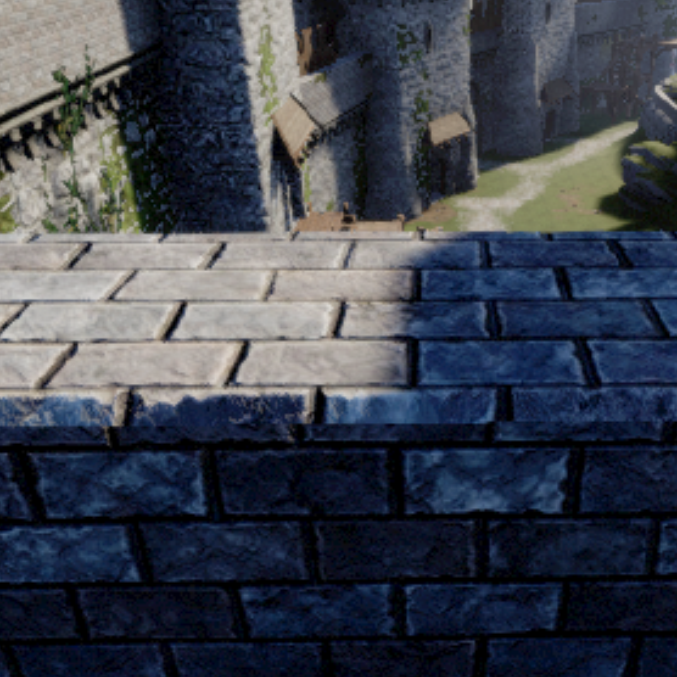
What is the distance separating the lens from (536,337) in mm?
1701

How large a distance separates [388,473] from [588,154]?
70350 mm

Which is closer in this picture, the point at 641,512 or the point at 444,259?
the point at 641,512

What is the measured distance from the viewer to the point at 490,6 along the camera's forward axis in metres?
62.2

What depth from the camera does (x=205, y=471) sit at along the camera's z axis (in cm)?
164

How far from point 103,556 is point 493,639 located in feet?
2.97

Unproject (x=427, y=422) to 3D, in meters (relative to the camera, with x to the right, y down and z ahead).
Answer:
(0.18, 0.17, 1.52)

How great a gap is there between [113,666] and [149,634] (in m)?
0.15

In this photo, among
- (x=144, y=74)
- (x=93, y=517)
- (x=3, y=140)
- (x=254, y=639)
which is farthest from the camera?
(x=144, y=74)

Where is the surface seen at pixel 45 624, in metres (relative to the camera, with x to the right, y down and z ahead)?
(-0.67, 0.67, 1.90)

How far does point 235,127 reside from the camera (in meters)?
27.3

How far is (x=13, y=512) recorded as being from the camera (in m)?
1.74

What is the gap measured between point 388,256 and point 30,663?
4.45 ft

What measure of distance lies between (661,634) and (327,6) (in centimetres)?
5493

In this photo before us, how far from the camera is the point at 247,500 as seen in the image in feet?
5.46

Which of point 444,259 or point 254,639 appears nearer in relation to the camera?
point 254,639

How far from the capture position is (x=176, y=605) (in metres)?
1.83

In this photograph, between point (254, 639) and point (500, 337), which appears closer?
point (500, 337)

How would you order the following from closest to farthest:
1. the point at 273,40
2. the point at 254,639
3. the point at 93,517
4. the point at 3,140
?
the point at 93,517 < the point at 254,639 < the point at 3,140 < the point at 273,40

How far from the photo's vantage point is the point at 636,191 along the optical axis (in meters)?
53.9

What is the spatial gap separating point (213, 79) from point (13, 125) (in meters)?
10.3

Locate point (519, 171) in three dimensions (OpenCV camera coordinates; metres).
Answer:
(15.02, -13.42, 62.84)

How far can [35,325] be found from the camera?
76.0 inches
